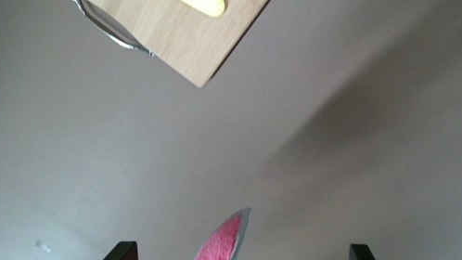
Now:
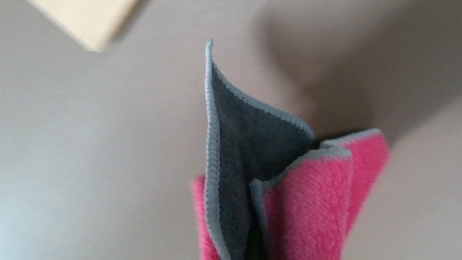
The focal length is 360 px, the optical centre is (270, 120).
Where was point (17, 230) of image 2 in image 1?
[134, 215]
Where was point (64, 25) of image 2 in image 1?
[181, 73]
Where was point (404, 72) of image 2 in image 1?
[392, 84]
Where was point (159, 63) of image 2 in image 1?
[238, 91]
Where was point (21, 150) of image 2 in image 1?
[143, 155]
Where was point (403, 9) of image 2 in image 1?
[386, 48]
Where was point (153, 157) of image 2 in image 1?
[234, 152]
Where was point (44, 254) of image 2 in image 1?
[152, 232]
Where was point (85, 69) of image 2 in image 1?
[190, 98]
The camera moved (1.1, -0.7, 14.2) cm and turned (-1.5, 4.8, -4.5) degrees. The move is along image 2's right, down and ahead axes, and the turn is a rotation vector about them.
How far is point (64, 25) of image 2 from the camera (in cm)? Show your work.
In image 1: (181, 73)
Lens distortion: small
With the camera's turn undone = (181, 73) rotated by (1.5, -4.8, 4.5) degrees = (152, 54)
Parallax in x = 152 - 64 = 88 px
Pixels from centre = 152 - 270 = -118 px
Depth = (focal length * move right - pixels from centre * move ahead) / parallax = (360 * 1.1 - (-118) * 14.2) / 88 = (396 - (-1675.6)) / 88 = 2071.6 / 88 = 23.5 cm
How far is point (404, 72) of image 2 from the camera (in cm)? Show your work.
In image 1: (392, 84)
Lens distortion: small
With the camera's turn undone = (392, 84) rotated by (1.5, -4.8, 4.5) degrees = (362, 84)
Parallax in x = 362 - 404 = -42 px
Pixels from centre = 362 - 270 = 92 px
Depth = (focal length * move right - pixels from centre * move ahead) / parallax = (360 * 1.1 - 92 * 14.2) / (-42) = (396 - 1306.4) / (-42) = -910.4 / (-42) = 21.7 cm
